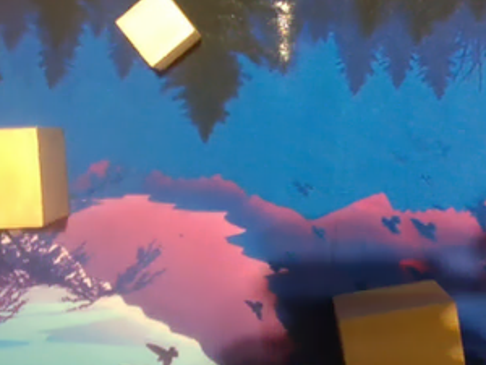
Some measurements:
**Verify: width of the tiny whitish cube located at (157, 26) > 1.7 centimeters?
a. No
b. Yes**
b

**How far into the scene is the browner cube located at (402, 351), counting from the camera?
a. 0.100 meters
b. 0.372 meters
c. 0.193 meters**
b

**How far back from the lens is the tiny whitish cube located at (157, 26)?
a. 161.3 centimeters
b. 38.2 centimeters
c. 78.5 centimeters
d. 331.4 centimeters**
b

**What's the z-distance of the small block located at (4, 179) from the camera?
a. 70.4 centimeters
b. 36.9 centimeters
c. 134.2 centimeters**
b

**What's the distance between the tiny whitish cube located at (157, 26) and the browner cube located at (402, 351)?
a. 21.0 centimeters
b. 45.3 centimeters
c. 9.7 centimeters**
a

